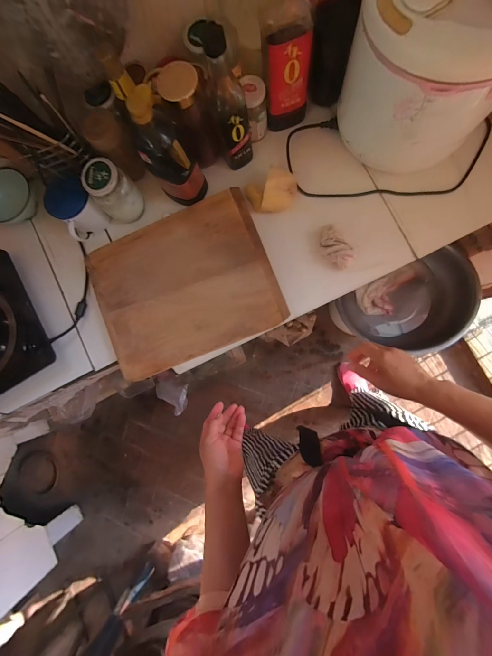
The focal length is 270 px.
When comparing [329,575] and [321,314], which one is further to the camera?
[321,314]

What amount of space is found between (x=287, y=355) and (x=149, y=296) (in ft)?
2.835

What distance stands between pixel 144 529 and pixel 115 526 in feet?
0.581

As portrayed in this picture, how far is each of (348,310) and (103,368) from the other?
75.4 cm

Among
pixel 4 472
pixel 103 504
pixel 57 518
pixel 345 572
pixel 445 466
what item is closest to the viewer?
pixel 345 572

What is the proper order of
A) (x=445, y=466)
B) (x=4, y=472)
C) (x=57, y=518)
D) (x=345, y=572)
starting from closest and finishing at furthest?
(x=345, y=572)
(x=445, y=466)
(x=4, y=472)
(x=57, y=518)

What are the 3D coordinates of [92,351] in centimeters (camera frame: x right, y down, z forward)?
(-35.9, 5.6, 63.7)

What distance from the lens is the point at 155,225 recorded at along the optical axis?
60.3 cm

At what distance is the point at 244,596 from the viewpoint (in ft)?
0.748

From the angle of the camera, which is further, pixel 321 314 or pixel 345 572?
pixel 321 314

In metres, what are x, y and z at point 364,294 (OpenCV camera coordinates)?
(0.390, -0.110, 0.895)

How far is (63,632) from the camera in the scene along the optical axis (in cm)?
133.7

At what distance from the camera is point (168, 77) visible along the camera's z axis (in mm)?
462

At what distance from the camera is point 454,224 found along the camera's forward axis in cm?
58.4

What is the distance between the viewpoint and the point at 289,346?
1.309 meters

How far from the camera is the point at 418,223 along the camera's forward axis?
588 mm

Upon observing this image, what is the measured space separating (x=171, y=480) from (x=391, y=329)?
132.7 cm

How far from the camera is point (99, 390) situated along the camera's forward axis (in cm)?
126.9

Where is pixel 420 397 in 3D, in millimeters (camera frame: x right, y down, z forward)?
(247, 98, 388)

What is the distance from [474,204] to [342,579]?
2.380 ft

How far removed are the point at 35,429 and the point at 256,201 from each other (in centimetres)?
153.0

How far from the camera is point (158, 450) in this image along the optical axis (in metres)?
1.463

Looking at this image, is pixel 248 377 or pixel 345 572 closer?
pixel 345 572
